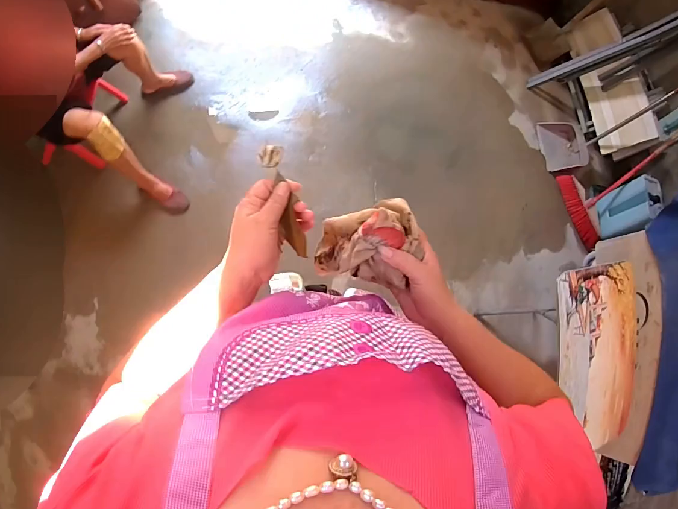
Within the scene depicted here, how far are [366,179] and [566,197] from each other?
0.947 m

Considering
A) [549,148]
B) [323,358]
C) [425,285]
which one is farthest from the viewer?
[549,148]

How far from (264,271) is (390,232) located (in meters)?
0.146

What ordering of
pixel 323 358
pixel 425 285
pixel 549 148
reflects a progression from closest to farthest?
pixel 323 358
pixel 425 285
pixel 549 148

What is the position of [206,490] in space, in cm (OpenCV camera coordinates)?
(-6.6, 13.5, 16.9)

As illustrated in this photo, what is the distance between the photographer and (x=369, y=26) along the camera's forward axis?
144.5 centimetres

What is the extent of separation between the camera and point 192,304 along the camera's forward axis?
0.375m

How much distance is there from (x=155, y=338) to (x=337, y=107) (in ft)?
4.076

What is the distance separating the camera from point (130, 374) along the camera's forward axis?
329mm

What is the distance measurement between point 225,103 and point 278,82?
0.229 m

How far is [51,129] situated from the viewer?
0.974 m

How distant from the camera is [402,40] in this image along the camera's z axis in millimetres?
1453

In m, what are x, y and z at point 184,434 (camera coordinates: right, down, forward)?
(-0.089, 0.114, 0.196)

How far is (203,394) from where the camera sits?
0.756 ft

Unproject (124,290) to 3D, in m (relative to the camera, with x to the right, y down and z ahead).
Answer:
(-0.774, 0.143, 1.191)

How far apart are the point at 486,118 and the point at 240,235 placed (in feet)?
4.721

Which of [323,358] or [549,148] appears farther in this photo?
[549,148]

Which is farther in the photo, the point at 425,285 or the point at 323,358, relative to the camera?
the point at 425,285

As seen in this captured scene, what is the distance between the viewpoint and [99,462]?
0.586 feet

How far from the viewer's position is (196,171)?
128.7cm

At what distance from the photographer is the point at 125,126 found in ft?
4.452

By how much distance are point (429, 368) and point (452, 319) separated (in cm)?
18.2
